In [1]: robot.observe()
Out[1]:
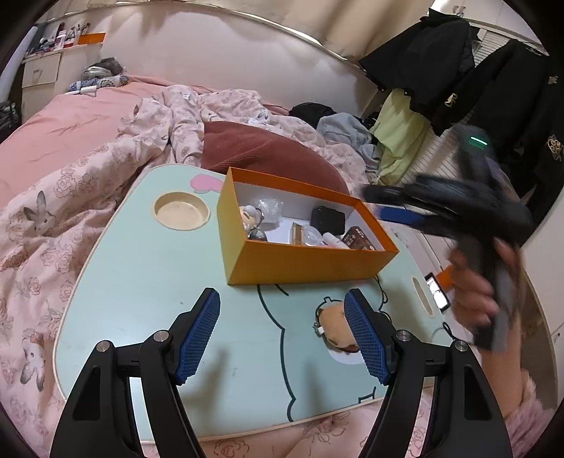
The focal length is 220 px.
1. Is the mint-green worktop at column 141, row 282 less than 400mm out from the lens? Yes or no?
yes
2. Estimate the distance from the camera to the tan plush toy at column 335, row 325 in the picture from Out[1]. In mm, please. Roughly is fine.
199mm
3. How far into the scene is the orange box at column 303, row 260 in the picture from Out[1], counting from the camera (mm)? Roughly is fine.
218mm
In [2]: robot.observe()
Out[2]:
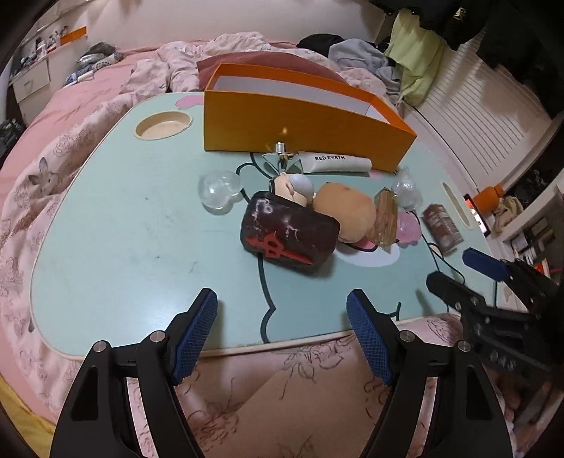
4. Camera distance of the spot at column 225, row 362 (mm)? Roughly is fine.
110mm
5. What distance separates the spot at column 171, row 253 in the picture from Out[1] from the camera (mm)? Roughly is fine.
209mm
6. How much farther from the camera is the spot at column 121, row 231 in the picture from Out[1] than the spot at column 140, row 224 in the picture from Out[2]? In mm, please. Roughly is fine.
45mm
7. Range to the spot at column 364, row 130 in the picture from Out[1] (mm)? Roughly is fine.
1105mm
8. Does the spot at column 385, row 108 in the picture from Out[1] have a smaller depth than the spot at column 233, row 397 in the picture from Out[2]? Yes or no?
no
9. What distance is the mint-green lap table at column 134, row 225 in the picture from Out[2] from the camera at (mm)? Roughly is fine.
146mm
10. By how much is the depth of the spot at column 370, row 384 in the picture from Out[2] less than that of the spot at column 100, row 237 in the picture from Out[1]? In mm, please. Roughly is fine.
78mm
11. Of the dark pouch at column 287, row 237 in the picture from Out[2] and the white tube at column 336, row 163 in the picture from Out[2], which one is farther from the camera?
the white tube
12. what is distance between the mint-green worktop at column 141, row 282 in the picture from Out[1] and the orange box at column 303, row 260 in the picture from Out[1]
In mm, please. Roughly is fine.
162mm
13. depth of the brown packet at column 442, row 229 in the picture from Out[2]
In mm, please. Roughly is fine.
198mm
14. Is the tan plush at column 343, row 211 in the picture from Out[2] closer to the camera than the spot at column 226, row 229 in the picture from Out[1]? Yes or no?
yes
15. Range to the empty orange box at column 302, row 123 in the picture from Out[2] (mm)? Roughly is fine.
190mm
